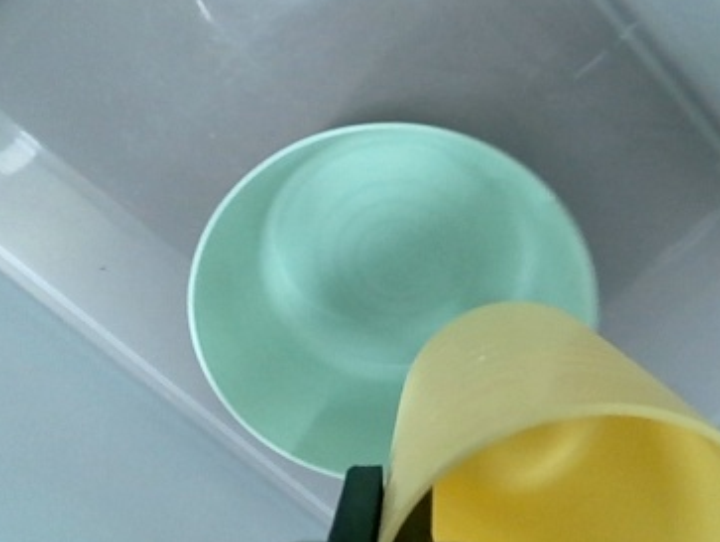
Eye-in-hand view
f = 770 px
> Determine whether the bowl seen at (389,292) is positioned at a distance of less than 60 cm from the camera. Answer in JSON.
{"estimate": true}
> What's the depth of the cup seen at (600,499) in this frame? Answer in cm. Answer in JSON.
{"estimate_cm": 19.8}
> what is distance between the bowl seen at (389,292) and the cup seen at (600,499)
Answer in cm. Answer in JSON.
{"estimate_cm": 10.4}
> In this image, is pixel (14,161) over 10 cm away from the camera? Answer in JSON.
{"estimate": true}
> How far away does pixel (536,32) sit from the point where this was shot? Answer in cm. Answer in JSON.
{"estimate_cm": 23.2}
